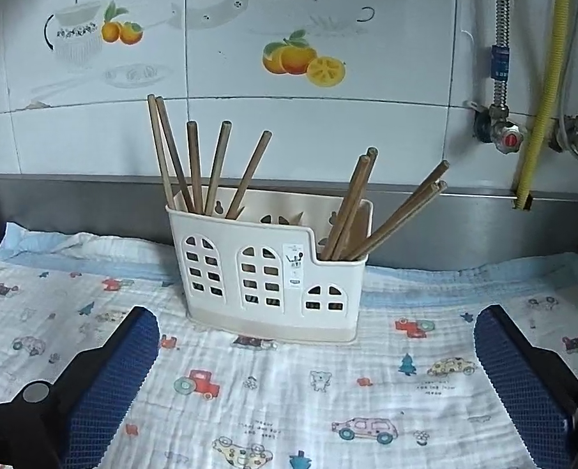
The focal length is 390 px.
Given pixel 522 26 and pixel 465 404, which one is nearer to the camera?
pixel 465 404

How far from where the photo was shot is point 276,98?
46.4 centimetres

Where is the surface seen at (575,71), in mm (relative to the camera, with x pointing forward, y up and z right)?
(373, 203, 367)

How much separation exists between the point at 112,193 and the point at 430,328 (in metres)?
0.455

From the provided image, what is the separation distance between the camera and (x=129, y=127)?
500 mm

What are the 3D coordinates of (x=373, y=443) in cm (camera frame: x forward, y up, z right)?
(29.7, -18.0, 6.9)

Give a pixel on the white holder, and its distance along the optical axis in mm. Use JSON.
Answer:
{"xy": [266, 269], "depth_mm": 370}

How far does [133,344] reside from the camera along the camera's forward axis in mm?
97

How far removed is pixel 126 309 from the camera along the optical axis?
450 millimetres

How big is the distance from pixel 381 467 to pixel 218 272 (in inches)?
9.37

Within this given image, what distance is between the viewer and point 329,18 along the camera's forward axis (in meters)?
0.410

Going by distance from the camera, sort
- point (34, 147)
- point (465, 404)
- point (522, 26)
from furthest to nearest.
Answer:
point (34, 147), point (522, 26), point (465, 404)

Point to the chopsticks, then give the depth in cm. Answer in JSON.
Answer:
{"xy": [220, 150], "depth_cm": 32.1}

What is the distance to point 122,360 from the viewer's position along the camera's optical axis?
0.091m

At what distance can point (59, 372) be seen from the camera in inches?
13.77

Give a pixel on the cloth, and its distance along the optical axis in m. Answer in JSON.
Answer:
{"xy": [347, 468], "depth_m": 0.277}

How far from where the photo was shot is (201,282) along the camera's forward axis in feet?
1.332

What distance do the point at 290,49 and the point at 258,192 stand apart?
0.593ft

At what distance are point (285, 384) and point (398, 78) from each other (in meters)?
0.366

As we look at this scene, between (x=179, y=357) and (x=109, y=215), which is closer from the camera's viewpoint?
(x=179, y=357)
